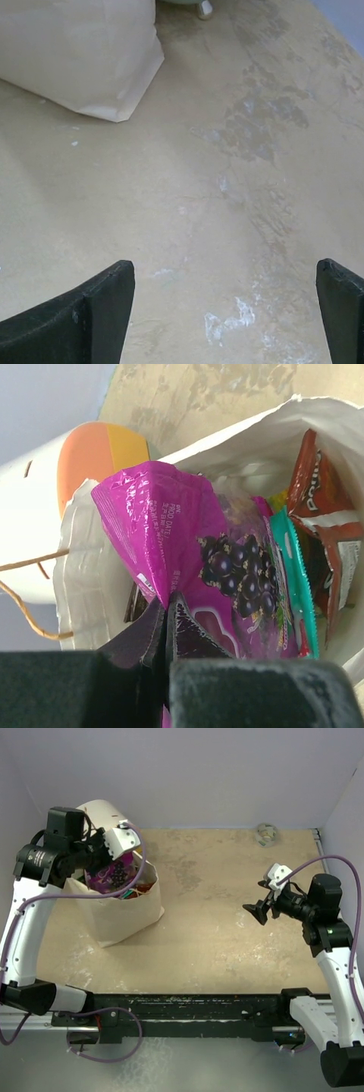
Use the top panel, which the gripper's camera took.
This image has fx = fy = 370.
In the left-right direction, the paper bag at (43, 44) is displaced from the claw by 16.9 centimetres to the left.
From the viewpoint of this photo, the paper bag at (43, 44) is 33.8 centimetres away.
